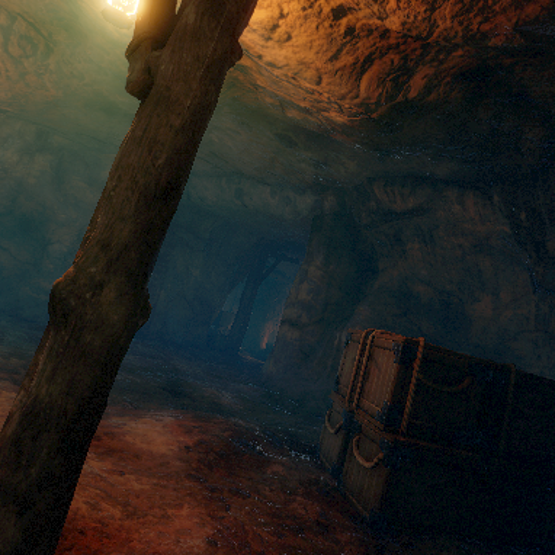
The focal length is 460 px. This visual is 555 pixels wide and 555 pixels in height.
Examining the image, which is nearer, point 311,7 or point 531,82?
point 311,7

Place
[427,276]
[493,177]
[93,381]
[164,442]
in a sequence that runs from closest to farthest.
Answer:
[93,381]
[164,442]
[493,177]
[427,276]

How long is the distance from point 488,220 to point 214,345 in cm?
1246

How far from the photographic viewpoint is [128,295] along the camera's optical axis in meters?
2.52

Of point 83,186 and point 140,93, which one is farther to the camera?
point 83,186

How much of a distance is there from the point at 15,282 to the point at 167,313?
168 inches

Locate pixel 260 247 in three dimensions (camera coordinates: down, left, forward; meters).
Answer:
(-1.25, 0.53, 18.24)

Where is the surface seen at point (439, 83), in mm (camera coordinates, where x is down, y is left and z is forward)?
(-2496, -2079, 5506)

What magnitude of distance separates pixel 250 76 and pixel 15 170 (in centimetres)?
894

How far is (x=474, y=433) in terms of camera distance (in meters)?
4.56

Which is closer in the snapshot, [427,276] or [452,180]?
[452,180]

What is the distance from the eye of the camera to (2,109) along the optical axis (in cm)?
1132

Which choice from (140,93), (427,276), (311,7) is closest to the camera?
(140,93)

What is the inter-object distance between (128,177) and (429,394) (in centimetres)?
349

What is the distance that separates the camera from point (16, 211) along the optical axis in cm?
1410

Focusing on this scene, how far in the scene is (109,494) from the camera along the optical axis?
12.4ft

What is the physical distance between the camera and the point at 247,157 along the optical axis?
37.8 feet

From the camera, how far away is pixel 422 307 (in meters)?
10.7

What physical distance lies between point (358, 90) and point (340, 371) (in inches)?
145

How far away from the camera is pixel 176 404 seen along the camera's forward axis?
24.9 ft

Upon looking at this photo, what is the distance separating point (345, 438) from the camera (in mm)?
5547

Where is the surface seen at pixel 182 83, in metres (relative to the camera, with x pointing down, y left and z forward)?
(-1.08, 0.51, 2.58)

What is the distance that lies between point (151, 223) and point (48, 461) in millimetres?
1197
